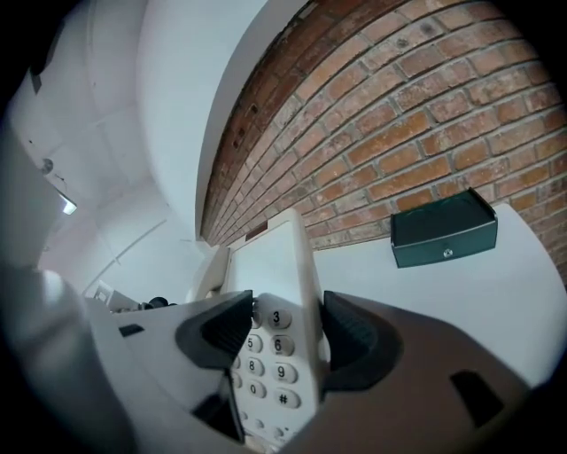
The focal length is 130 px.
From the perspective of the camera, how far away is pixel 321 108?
0.29 meters

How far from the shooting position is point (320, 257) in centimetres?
57.7

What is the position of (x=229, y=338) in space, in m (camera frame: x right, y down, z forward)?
(-0.033, 0.066, 0.064)

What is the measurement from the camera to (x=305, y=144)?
38.0 centimetres

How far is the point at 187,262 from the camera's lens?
2.12m

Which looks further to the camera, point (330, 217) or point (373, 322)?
point (330, 217)

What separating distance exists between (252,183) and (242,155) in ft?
0.46

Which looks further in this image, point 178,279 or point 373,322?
point 178,279

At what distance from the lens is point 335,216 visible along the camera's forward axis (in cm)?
47.2

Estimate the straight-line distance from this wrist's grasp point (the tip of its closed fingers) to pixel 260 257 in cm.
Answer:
3.3

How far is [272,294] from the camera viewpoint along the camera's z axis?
99 mm

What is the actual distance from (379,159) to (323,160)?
0.528ft

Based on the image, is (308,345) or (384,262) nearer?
(308,345)

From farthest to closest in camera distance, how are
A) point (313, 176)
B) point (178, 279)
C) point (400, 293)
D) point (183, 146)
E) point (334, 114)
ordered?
1. point (178, 279)
2. point (183, 146)
3. point (313, 176)
4. point (334, 114)
5. point (400, 293)

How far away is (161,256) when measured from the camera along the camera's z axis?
1.89 m

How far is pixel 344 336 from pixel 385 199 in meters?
0.40

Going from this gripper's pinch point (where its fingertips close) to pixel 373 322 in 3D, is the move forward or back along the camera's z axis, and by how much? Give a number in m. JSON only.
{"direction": "back", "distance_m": 0.060}

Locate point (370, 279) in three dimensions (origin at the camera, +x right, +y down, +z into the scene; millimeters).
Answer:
(236, 143, 321)

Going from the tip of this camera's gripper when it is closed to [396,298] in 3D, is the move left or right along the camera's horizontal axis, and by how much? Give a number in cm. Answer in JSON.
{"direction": "right", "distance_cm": 25.8}

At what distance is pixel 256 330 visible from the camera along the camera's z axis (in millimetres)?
94

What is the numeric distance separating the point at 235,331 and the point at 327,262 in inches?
19.70

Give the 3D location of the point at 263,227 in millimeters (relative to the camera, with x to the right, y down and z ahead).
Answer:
(-22, -1, 132)

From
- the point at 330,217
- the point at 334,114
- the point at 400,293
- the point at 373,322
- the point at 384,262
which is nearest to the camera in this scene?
the point at 373,322

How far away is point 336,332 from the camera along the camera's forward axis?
2.67 inches

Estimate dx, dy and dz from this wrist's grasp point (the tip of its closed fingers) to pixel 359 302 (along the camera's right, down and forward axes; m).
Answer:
(0.049, -0.010, -0.041)

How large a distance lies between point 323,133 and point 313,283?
1.319 ft

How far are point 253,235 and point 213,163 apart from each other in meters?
0.83
